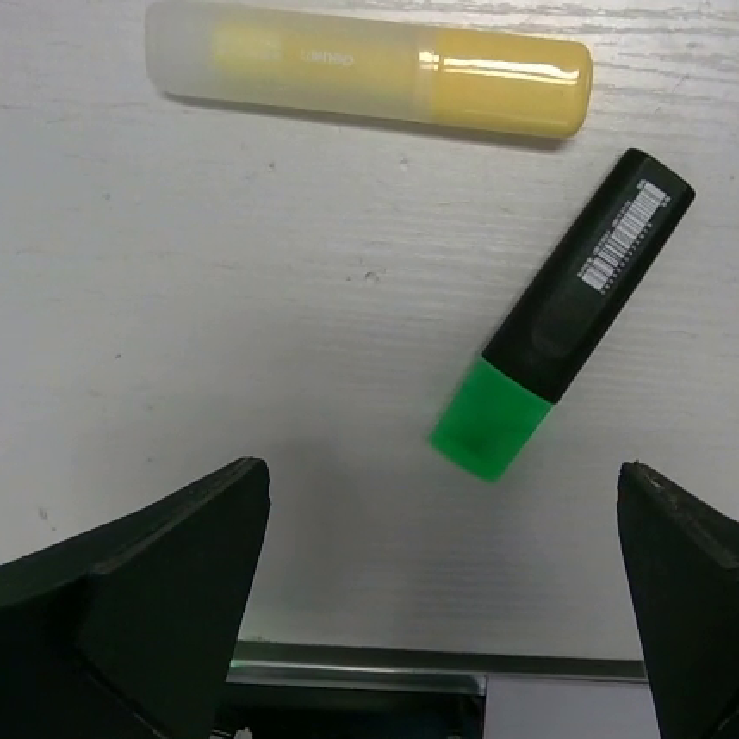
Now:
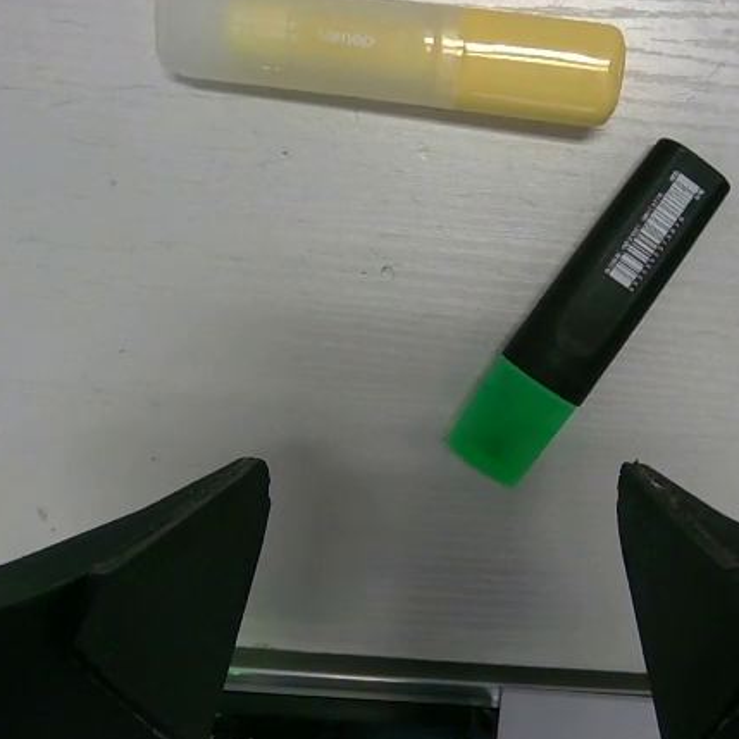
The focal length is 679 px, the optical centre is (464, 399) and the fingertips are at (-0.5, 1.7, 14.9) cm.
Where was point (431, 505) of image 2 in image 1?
[418, 501]
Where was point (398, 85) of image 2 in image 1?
[378, 100]
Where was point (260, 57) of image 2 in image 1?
[246, 76]
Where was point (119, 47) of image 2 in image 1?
[112, 66]
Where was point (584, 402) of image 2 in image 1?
[561, 400]
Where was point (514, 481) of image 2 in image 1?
[495, 477]
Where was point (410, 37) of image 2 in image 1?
[389, 55]
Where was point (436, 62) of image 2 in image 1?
[414, 79]
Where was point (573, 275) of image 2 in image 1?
[547, 279]
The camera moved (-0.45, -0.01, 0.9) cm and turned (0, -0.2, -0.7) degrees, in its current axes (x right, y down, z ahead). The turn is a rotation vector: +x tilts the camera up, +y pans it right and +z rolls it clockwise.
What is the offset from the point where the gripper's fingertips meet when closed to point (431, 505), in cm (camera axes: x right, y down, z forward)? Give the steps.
Match in image 1: (418, 501)
Lens distortion: small
Corrected for the turn = (418, 501) rotated by (0, 0.2, 0.7) degrees = (419, 500)
Shift in x = 419 - 431 = -12 px
Pixels from centre = 419 - 464 = -45 px
Depth = (focal length * move right - pixels from centre * move ahead) / shift = (679 * (-0.45) - (-45) * 0.9) / (-12) = (-305.55 - (-40.5)) / (-12) = -265.05 / (-12) = 22.1 cm
Right of the camera = (x - centre x) * depth / focal length = (431 - 464) * 22.1 / 679 = -1.1 cm
Down from the camera = (y - centre y) * depth / focal length = (505 - 399) * 22.1 / 679 = 3.5 cm
From the fingertips = (right, down, depth) - fingertips = (-1.1, 3.5, 22.1) - (-0.5, 1.7, 14.9) = (-0.6, 1.8, 7.2) cm
Would closing now pinch that exact spot? no
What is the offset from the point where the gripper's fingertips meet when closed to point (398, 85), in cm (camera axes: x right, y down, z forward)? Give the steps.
Match in image 1: (378, 100)
Lens distortion: small
Corrected for the turn = (378, 100) rotated by (0, 0.2, 0.7) degrees = (384, 99)
Shift in x = 384 - 398 = -14 px
Pixels from centre = 384 - 464 = -80 px
Depth = (focal length * move right - pixels from centre * move ahead) / shift = (679 * (-0.45) - (-80) * 0.9) / (-14) = (-305.55 - (-72)) / (-14) = -233.55 / (-14) = 16.7 cm
Right of the camera = (x - centre x) * depth / focal length = (398 - 464) * 16.7 / 679 = -1.6 cm
Down from the camera = (y - centre y) * depth / focal length = (85 - 399) * 16.7 / 679 = -7.7 cm
From the fingertips = (right, down, depth) - fingertips = (-1.6, -7.7, 16.7) - (-0.5, 1.7, 14.9) = (-1.1, -9.4, 1.8) cm
Would closing now pinch that exact spot? no
